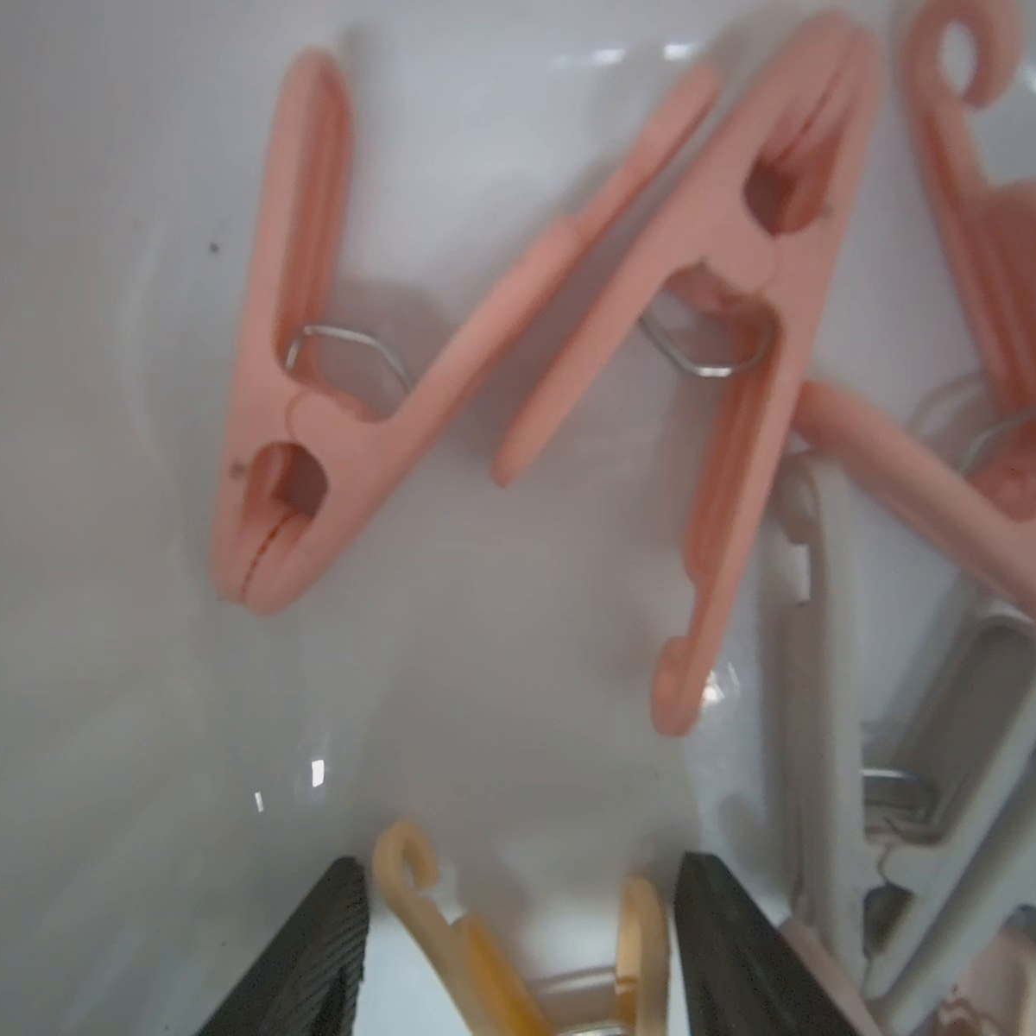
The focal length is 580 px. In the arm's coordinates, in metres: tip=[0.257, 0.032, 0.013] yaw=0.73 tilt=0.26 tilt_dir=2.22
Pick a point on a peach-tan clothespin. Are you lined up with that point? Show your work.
Peach-tan clothespin: at (435, 916)
Going straight down, the gripper lands at: (524, 873)
Error right in the image: about -0.015 m
Error up in the image: about -0.002 m
Image right, in the arm's axes = (cos(yaw), sin(yaw)) = (cos(0.73), sin(0.73)) = (0.745, 0.667)
Image up, in the arm's axes = (-sin(yaw), cos(yaw)) = (-0.667, 0.745)
Move = error right * image right + error up * image up = -0.015 * (0.745, 0.667) + (-0.002) * (-0.667, 0.745) = (-0.010, -0.011) m
Target = tip + move = (0.257, 0.032) + (-0.010, -0.011) = (0.247, 0.021) m
Length of the move = sqrt((-0.010)^2 + (-0.011)^2) = 0.015 m
Lined up (within 0.02 m)? 0.015 < 0.02, so yes
